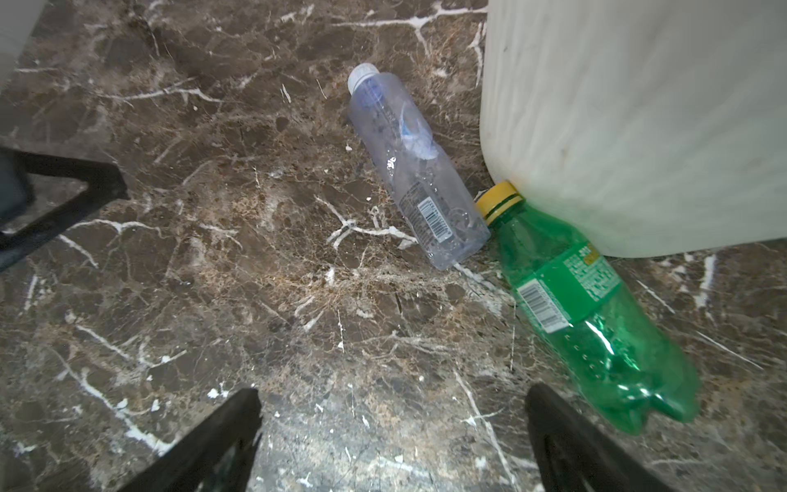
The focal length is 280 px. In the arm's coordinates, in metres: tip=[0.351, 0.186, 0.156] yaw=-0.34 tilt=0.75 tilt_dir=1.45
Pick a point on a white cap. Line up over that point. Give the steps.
White cap: pixel (362, 77)
Going straight down, the gripper lands at: (424, 354)
Gap right in the picture ≈ -0.041 m
Gap up in the picture ≈ 0.219 m
Picture right, in the arm's axes = (cos(yaw), sin(yaw)) = (cos(-0.34), sin(-0.34)) = (0.943, -0.333)
Picture up, in the arm's axes = (-sin(yaw), cos(yaw)) = (0.333, 0.943)
Move = gap right × picture right + gap up × picture up = -0.041 × (0.943, -0.333) + 0.219 × (0.333, 0.943) = (0.034, 0.220) m
New position = tip + move = (0.351, 0.186) + (0.034, 0.220) = (0.385, 0.406) m
Length of the move = √(0.034² + 0.220²) = 0.223 m
Lined up to begin with (within 0.02 m)? 0.223 ≥ 0.02, so no
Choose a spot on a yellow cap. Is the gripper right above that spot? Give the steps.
Yellow cap: pixel (499, 200)
Going straight down, the gripper lands at: (424, 354)
Gap right in the picture ≈ 0.061 m
Gap up in the picture ≈ 0.101 m
Picture right, in the arm's axes = (cos(yaw), sin(yaw)) = (cos(-0.34), sin(-0.34)) = (0.943, -0.333)
Picture up, in the arm's axes = (-sin(yaw), cos(yaw)) = (0.333, 0.943)
Move = gap right × picture right + gap up × picture up = 0.061 × (0.943, -0.333) + 0.101 × (0.333, 0.943) = (0.091, 0.075) m
New position = tip + move = (0.351, 0.186) + (0.091, 0.075) = (0.442, 0.261) m
Length of the move = √(0.091² + 0.075²) = 0.118 m
Lined up (within 0.02 m)? 0.118 ≥ 0.02, so no
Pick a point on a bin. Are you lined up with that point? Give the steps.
Bin: pixel (617, 128)
Going straight down, the gripper lands at: (424, 354)
Gap right in the picture ≈ 0.086 m
Gap up in the picture ≈ 0.088 m
Picture right, in the arm's axes = (cos(yaw), sin(yaw)) = (cos(-0.34), sin(-0.34)) = (0.943, -0.333)
Picture up, in the arm's axes = (-sin(yaw), cos(yaw)) = (0.333, 0.943)
Move = gap right × picture right + gap up × picture up = 0.086 × (0.943, -0.333) + 0.088 × (0.333, 0.943) = (0.110, 0.054) m
New position = tip + move = (0.351, 0.186) + (0.110, 0.054) = (0.461, 0.240) m
Length of the move = √(0.110² + 0.054²) = 0.123 m
Lined up (within 0.02 m)? 0.123 ≥ 0.02, so no
